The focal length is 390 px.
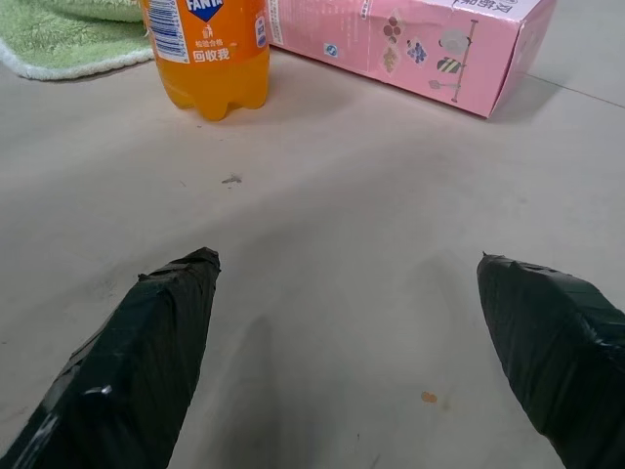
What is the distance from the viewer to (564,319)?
6.6cm

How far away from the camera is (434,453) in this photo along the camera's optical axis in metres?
0.10

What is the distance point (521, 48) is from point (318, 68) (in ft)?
0.40

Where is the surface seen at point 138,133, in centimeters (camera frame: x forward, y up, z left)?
(20.3, 5.5, 9.2)

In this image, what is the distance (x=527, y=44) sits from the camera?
7.70 inches

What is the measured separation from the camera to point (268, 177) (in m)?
0.17

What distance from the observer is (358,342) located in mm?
120

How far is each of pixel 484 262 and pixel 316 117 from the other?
142mm

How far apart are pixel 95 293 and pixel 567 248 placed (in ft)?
0.57

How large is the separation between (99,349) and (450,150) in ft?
0.57

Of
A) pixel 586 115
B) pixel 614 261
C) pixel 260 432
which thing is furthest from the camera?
pixel 586 115

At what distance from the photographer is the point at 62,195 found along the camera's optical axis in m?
0.17

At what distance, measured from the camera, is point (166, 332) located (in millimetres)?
70

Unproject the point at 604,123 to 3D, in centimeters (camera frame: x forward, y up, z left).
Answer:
(20.0, 5.9, -15.7)

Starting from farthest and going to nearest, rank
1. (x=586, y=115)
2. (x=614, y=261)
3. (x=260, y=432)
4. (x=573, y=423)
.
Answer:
1. (x=586, y=115)
2. (x=614, y=261)
3. (x=260, y=432)
4. (x=573, y=423)

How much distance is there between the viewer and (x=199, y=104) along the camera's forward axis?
203mm

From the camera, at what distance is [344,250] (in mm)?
144

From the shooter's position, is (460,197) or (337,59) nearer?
(460,197)

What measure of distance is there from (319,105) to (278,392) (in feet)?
0.55

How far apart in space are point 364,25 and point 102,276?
193 mm

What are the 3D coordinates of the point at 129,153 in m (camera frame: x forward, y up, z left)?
(0.189, 0.041, 0.090)

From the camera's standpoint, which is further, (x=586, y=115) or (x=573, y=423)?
(x=586, y=115)

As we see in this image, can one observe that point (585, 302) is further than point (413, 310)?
No
